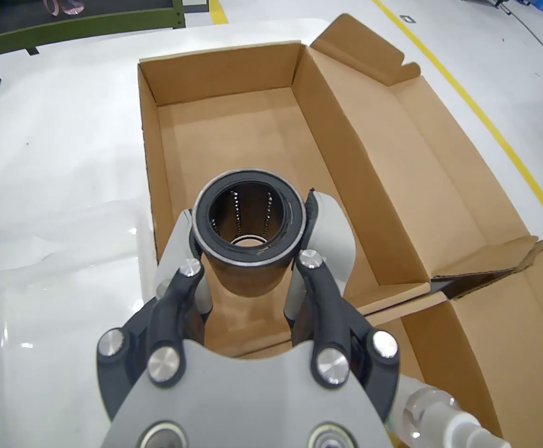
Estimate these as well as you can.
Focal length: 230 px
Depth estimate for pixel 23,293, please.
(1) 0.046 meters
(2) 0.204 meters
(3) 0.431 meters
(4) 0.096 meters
2

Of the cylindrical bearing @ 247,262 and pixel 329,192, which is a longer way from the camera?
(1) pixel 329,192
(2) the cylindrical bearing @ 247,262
1

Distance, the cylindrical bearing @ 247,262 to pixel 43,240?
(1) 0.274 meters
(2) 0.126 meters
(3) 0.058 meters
1

